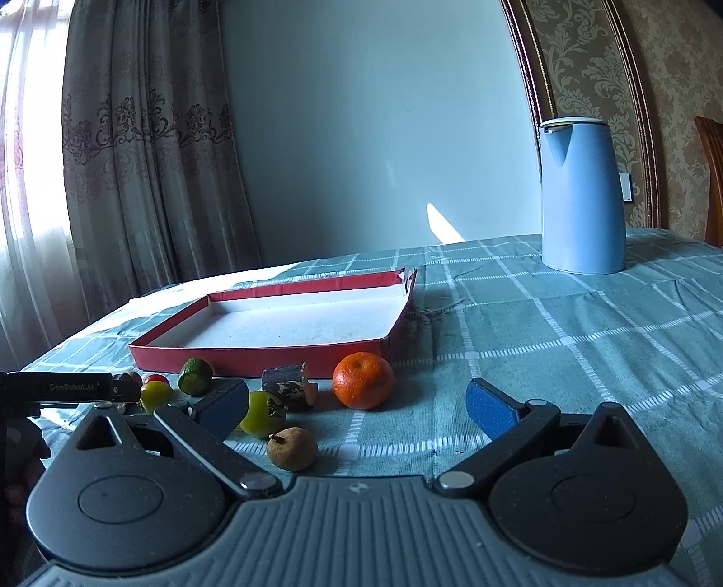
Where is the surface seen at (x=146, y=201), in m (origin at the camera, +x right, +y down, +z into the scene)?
(-0.716, -0.340, 0.953)

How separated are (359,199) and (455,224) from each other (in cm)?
36.9

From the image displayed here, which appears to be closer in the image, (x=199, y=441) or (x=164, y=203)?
(x=199, y=441)

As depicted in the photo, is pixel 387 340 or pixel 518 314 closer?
pixel 387 340

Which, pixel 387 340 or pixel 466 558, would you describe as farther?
pixel 387 340

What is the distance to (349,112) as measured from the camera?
3.694ft

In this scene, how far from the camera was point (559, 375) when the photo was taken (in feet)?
0.711

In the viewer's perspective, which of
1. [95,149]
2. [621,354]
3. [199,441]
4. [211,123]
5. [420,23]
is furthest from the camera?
[211,123]

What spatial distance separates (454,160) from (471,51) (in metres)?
0.409

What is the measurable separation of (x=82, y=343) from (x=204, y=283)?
34.2 cm

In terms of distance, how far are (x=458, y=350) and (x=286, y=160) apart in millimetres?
1248

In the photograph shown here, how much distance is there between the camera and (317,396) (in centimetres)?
26.0

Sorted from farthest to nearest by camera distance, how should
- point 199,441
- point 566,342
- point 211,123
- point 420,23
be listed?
point 211,123, point 420,23, point 566,342, point 199,441

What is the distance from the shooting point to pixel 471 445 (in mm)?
174

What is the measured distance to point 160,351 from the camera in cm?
31.7

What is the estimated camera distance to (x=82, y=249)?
0.787 meters

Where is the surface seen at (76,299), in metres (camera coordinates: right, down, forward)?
(-0.884, -0.005, 0.794)

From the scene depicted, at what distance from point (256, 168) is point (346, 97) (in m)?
0.511

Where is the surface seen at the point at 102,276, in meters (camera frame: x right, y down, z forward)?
(-0.864, -0.083, 0.907)

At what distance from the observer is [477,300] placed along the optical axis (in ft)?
1.247

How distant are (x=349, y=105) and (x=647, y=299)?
116.3 cm

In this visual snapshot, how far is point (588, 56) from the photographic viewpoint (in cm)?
63.2

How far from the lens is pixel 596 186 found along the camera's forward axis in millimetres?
363
